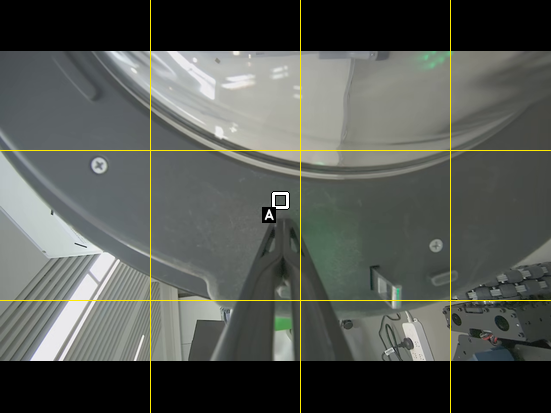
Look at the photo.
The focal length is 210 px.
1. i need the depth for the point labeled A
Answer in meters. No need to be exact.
0.12 metres
